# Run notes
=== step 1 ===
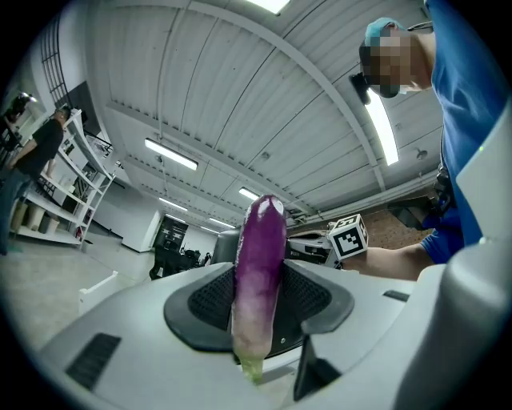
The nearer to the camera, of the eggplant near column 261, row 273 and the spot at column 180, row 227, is the eggplant near column 261, row 273.
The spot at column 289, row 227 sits 13.6 feet from the camera.
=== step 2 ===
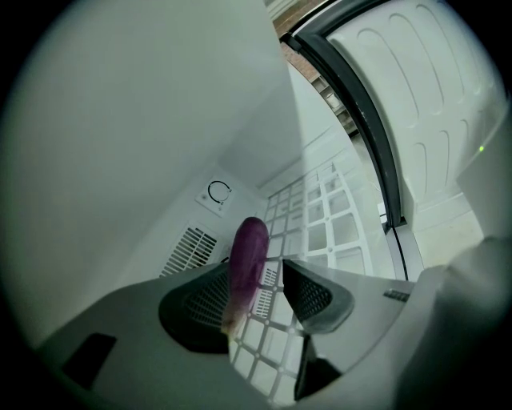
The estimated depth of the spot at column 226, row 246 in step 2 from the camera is 0.5 feet.
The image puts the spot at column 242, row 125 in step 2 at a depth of 0.5 feet.
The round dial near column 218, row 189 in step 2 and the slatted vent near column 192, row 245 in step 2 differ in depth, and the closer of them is the slatted vent.
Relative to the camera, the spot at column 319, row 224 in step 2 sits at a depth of 0.4 feet.
